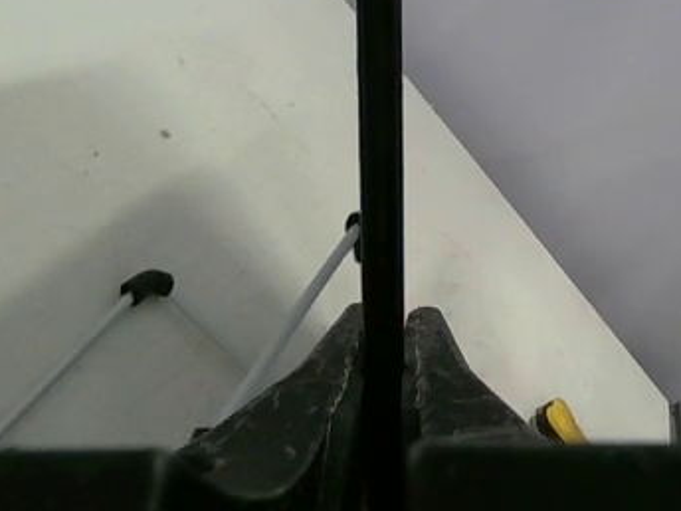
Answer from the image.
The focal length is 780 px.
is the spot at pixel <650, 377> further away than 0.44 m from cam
Yes.
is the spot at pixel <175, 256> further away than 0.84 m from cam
No.
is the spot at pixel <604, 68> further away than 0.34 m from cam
Yes.
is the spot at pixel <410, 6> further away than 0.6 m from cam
Yes.
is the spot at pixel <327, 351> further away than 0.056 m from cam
Yes.
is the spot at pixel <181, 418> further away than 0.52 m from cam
No.
